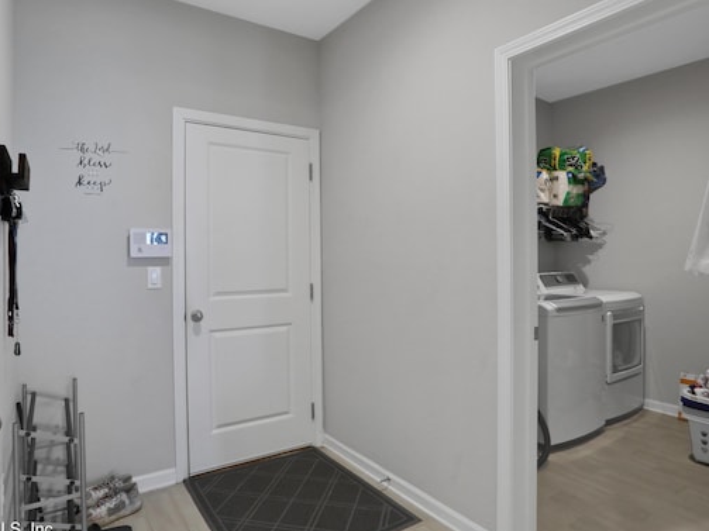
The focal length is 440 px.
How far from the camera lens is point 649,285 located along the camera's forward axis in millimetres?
3687

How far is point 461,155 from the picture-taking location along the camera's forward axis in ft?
6.57

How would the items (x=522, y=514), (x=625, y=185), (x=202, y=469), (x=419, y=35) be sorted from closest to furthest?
(x=522, y=514)
(x=419, y=35)
(x=202, y=469)
(x=625, y=185)

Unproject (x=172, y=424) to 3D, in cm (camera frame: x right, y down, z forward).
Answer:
(-104, 90, 251)

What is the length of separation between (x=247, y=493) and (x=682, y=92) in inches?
165

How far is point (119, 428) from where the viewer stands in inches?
92.9

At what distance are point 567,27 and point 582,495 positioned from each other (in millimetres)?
2317

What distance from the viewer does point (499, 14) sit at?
181cm

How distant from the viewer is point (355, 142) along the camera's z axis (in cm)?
270

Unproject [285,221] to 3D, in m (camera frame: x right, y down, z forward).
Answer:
(-0.46, -0.29, 2.90)

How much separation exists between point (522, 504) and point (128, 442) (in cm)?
199

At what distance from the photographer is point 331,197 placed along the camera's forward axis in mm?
2930

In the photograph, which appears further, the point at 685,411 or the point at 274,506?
the point at 685,411

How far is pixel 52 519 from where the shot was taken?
2152mm

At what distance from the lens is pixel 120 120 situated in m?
2.34

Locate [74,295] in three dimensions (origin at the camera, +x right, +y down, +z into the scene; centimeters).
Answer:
(-144, 15, 223)

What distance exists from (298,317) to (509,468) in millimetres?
1595

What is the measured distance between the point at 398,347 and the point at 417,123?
46.8 inches

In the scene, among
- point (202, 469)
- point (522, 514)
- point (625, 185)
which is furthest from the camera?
point (625, 185)

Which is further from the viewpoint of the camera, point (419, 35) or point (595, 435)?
point (595, 435)

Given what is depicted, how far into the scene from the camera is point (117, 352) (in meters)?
2.36

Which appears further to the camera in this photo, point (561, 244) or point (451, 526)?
point (561, 244)

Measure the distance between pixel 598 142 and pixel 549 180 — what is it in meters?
0.86
